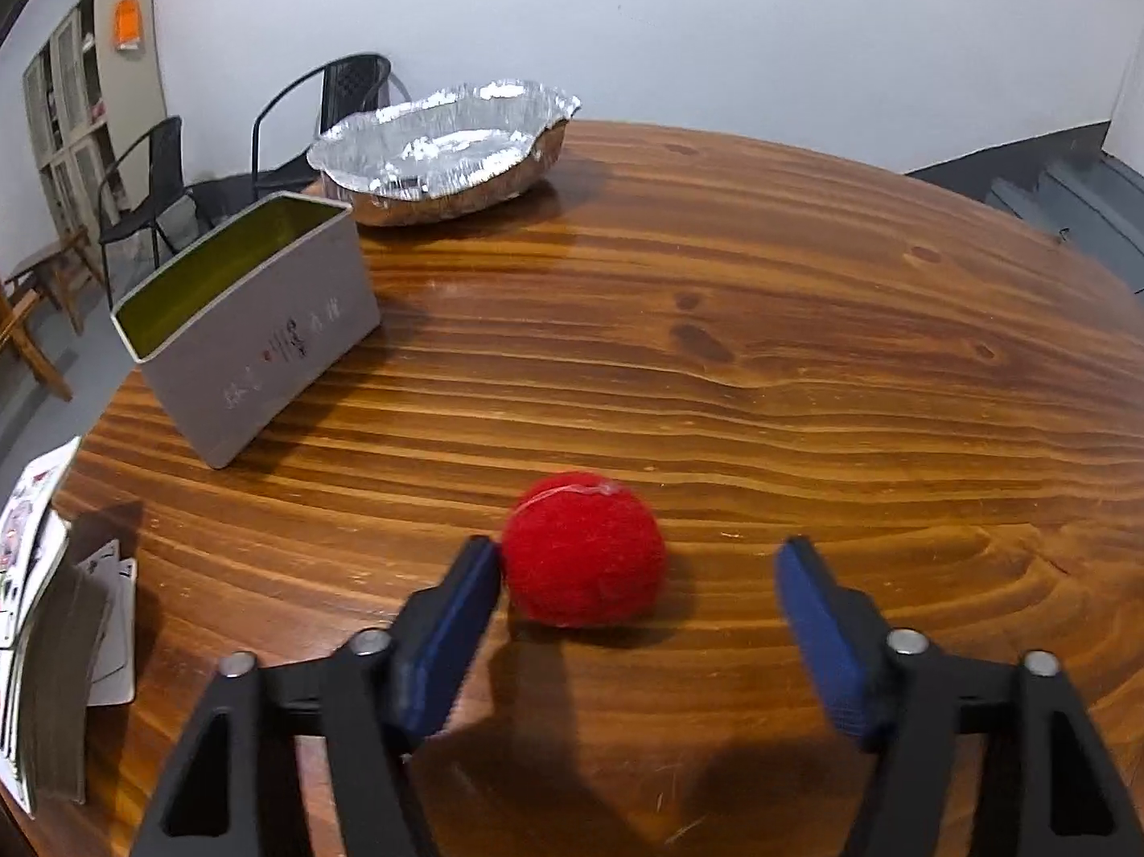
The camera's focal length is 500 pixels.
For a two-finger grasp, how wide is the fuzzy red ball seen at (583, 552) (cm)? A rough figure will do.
4
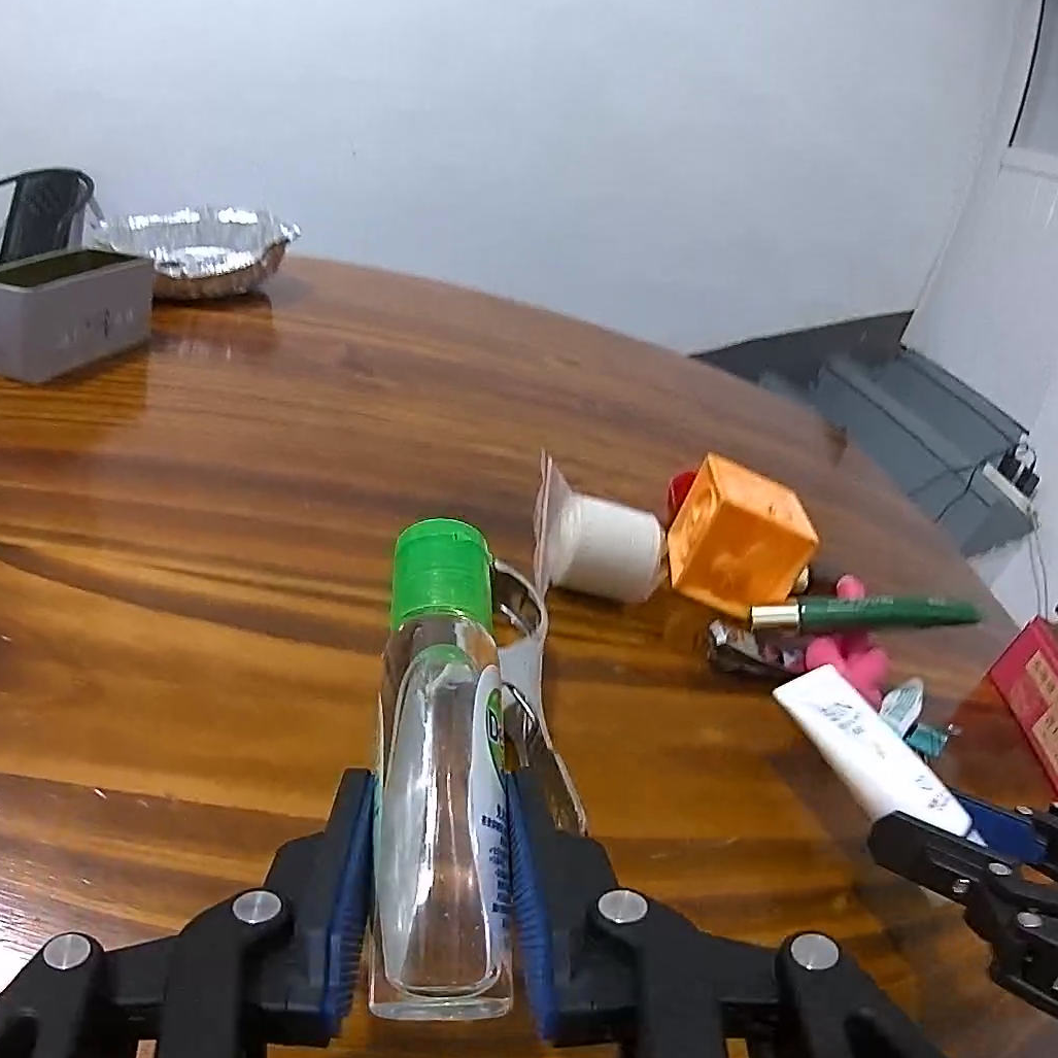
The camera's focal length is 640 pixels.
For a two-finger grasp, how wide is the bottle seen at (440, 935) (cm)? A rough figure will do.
2
